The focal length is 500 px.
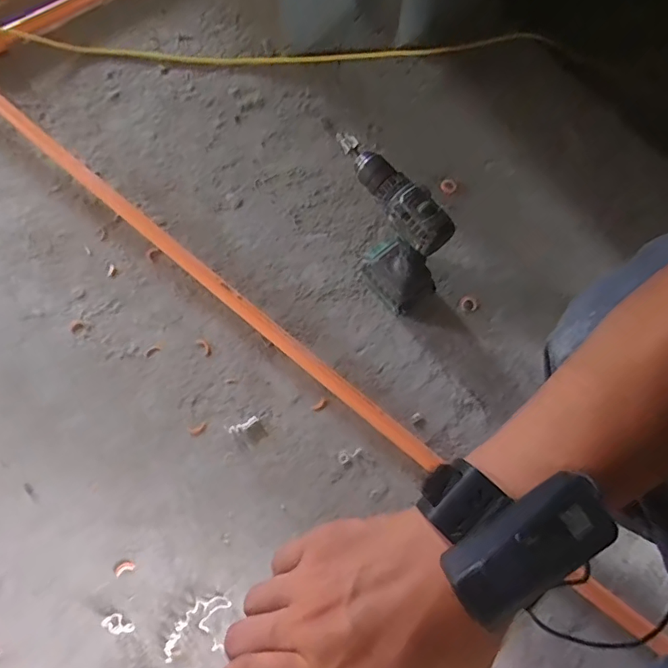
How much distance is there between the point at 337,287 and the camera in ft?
2.60

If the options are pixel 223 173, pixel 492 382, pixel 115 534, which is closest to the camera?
pixel 115 534

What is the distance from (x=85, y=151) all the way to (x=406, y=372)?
2.172 feet

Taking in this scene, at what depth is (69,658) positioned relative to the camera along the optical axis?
0.62 metres

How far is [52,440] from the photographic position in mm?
706

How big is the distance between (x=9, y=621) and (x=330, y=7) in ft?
3.51

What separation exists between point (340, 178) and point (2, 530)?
72.3 cm

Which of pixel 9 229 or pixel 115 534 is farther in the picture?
pixel 9 229

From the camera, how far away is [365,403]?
2.342 ft

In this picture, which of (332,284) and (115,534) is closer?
(115,534)

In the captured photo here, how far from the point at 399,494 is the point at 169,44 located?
90.3cm

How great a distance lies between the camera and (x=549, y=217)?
84.0 centimetres

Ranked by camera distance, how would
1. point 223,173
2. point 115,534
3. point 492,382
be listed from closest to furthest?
point 115,534 → point 492,382 → point 223,173

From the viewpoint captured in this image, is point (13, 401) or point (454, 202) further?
point (454, 202)

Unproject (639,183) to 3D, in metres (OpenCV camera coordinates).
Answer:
(0.581, -0.286, 0.942)

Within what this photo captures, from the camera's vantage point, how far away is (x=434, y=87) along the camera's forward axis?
2.966ft

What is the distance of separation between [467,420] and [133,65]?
2.836 feet

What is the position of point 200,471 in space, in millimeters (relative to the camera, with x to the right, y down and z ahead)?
(-188, 195, 701)

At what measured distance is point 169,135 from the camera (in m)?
0.87

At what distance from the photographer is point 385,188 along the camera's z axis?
0.60 metres

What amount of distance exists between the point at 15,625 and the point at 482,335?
0.75m

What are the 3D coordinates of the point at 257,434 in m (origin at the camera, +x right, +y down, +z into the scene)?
(-0.111, 0.145, 0.719)

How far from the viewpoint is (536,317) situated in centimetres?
87.7
